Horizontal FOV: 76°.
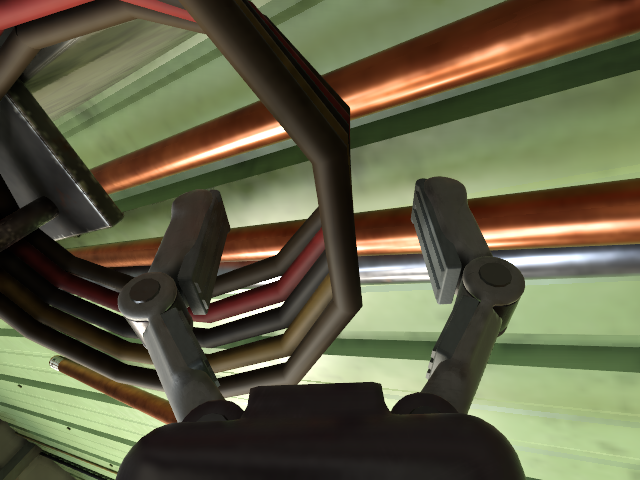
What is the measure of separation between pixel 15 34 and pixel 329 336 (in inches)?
5.59

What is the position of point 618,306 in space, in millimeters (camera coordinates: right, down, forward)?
(253, 56, 349)

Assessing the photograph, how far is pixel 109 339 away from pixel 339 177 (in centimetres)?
16.5

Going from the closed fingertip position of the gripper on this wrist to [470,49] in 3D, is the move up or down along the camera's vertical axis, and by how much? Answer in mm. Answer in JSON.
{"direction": "up", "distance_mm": 72}

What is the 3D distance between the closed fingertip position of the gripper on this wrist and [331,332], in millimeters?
36

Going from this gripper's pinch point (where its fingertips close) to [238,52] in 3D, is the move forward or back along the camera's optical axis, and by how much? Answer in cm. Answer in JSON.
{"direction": "back", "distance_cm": 3.8}

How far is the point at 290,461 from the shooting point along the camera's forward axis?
54 mm

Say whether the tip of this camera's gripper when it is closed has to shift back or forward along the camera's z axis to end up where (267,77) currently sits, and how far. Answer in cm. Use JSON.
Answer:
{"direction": "back", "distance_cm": 3.6}

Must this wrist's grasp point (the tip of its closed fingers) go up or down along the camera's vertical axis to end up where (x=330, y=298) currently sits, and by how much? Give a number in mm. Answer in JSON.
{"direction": "down", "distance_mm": 26}

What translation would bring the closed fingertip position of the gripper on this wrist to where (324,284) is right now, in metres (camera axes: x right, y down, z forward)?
(0.002, 0.021, 0.009)

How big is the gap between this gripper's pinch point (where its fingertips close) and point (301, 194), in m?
0.302

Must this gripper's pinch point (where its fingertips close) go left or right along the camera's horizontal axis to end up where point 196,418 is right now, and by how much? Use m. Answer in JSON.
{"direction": "left", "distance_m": 0.021}

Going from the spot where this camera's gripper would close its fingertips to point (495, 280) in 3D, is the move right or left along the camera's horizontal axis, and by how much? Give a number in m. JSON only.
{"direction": "right", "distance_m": 0.038}

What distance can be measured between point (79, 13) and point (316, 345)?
0.124 m

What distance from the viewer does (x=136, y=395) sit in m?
0.798

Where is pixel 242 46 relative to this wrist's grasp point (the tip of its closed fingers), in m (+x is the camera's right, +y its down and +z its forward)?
(-0.015, -0.031, -0.038)

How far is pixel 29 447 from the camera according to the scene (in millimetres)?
2553

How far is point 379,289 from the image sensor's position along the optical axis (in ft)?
1.501

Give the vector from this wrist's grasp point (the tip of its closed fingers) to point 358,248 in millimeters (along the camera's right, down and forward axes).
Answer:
(25, 13, 148)

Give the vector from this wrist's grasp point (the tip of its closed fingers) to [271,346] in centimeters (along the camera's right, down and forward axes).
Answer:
(-1.8, 4.8, 3.8)
